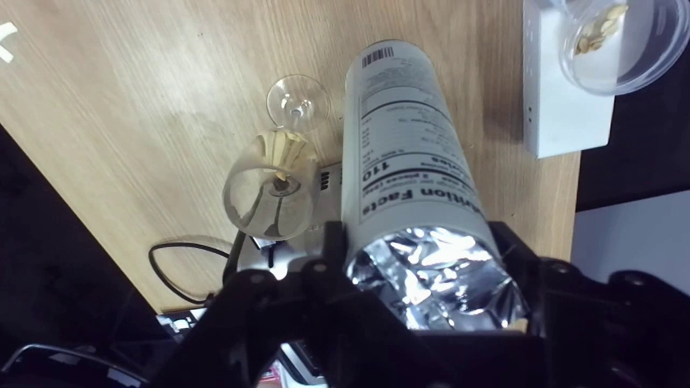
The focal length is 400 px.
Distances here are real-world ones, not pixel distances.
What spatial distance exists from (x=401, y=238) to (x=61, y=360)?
2.064 m

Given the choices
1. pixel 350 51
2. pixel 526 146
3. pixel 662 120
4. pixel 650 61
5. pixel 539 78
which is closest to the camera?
pixel 650 61

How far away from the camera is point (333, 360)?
4.19 inches

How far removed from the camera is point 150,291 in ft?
2.310

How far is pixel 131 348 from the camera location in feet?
6.144

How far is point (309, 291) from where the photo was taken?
116 millimetres

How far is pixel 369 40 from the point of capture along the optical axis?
45.1cm

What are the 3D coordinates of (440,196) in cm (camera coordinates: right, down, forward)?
(3.5, 0.0, 14.5)

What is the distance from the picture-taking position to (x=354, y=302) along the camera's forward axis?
3.83 inches

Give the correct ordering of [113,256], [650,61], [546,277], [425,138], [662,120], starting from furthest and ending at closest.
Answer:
[662,120], [113,256], [650,61], [425,138], [546,277]

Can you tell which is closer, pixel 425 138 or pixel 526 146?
pixel 425 138

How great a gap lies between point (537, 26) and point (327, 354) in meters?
0.401

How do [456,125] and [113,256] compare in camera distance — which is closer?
[456,125]

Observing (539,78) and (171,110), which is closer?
(539,78)

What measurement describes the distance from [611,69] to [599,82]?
0.037 meters

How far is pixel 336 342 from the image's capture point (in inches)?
4.00

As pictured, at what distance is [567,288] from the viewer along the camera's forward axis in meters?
0.110

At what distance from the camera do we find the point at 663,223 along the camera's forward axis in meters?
1.390

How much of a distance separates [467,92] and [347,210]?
37.5 centimetres

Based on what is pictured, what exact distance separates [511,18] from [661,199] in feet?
4.814

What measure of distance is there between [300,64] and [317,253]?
0.224 meters

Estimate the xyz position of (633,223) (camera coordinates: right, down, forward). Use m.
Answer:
(1.039, 0.102, 1.425)

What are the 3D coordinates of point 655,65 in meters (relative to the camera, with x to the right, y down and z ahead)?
(0.269, -0.113, 0.344)
